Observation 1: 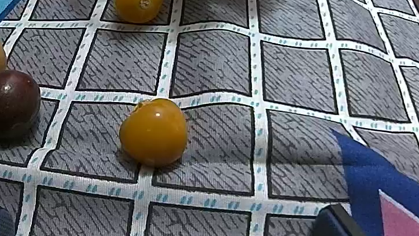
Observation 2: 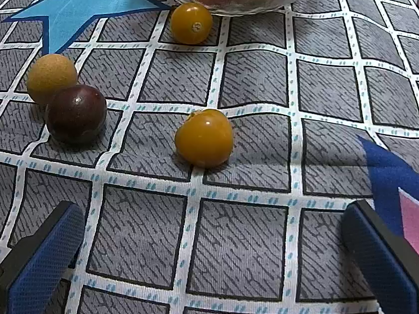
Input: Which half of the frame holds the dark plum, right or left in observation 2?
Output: Left.
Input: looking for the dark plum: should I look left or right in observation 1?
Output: Left.
